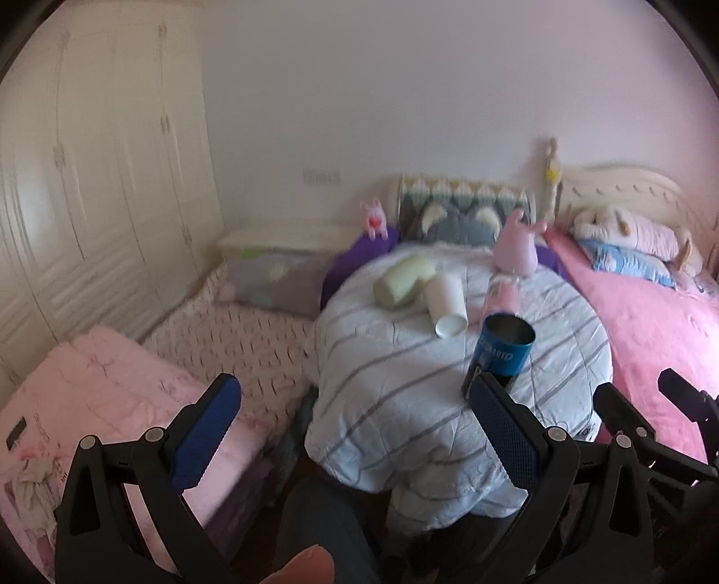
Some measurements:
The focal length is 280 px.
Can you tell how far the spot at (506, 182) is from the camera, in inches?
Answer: Approx. 48.1 inches.
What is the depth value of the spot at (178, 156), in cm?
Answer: Approx. 147.4 centimeters.
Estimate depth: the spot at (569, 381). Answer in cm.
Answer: Approx. 30.4 centimeters.
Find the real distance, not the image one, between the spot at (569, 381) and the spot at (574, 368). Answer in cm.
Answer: Approx. 3.6 centimeters.
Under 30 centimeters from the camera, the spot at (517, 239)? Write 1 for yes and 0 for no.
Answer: 0
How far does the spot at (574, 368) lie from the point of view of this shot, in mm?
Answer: Approx. 321 millimeters.
